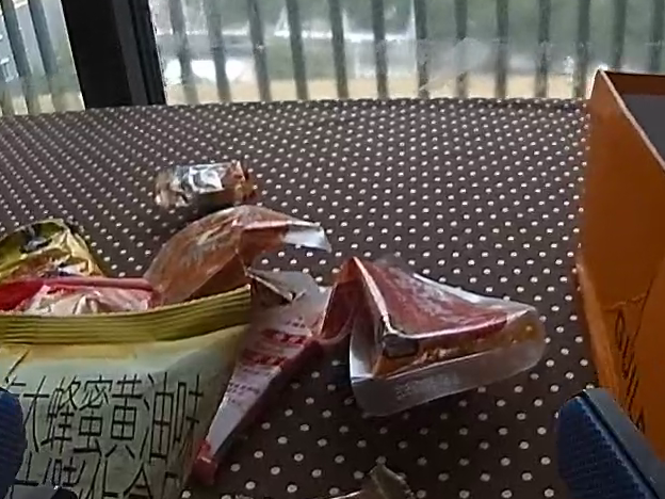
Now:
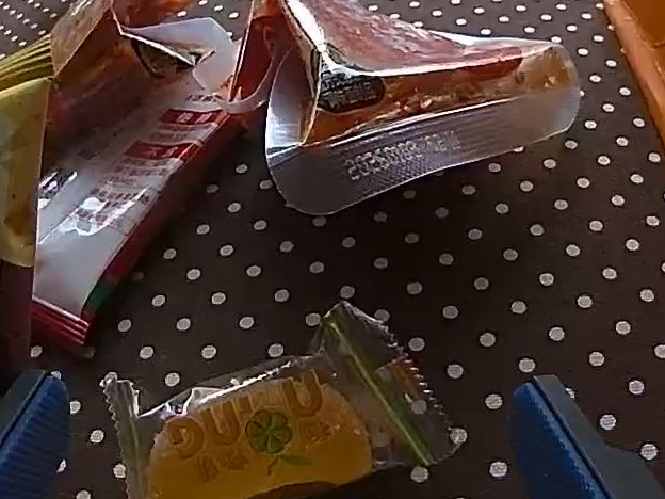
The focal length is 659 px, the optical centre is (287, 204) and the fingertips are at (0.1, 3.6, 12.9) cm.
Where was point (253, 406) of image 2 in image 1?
out of view
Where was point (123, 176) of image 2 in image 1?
[239, 372]
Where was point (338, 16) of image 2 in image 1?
[393, 287]
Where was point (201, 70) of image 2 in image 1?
[295, 306]
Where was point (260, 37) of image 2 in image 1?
[342, 297]
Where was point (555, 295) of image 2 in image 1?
[509, 471]
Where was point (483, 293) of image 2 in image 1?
[464, 467]
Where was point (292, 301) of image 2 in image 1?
[346, 463]
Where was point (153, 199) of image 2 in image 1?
[261, 392]
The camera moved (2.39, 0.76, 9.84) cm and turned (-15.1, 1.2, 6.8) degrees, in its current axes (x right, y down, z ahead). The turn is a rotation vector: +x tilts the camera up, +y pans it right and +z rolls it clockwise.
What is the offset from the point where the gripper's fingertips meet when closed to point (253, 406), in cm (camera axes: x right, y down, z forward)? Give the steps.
Same point in image 1: out of view, so can't triangulate
Depth by eye ≈ 11.5 cm
Right of the camera = (x - centre x) * depth / focal length = (253 - 287) * 11.5 / 659 = -0.6 cm
Down from the camera = (y - centre y) * depth / focal length = (406 - 204) * 11.5 / 659 = 3.5 cm
From the fingertips = (right, down, depth) - fingertips = (-0.6, 3.5, 11.5) - (0.1, 3.6, 12.9) = (-0.7, -0.1, -1.4) cm
Between the fingers? yes
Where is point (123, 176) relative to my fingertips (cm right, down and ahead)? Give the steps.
Same point in image 1: (239, 372)
Lens distortion: small
Corrected for the turn = (239, 372) rotated by (15.1, -1.2, -6.8) degrees = (236, 200)
Shift in x = 236 - 123 = 113 px
Pixels from centre = 236 - 287 = -51 px
Depth = (focal length * move right - pixels from centre * move ahead) / shift = (659 * 2.39 - (-51) * 9.84) / 113 = (1575.01 - (-501.84)) / 113 = 2076.85 / 113 = 18.4 cm
Right of the camera = (x - centre x) * depth / focal length = (123 - 287) * 18.4 / 659 = -4.6 cm
Down from the camera = (y - centre y) * depth / focal length = (176 - 204) * 18.4 / 659 = -0.8 cm
From the fingertips = (right, down, depth) - fingertips = (-4.6, -0.8, 18.4) - (0.1, 3.6, 12.9) = (-4.7, -4.4, 5.5) cm
Between the fingers? no
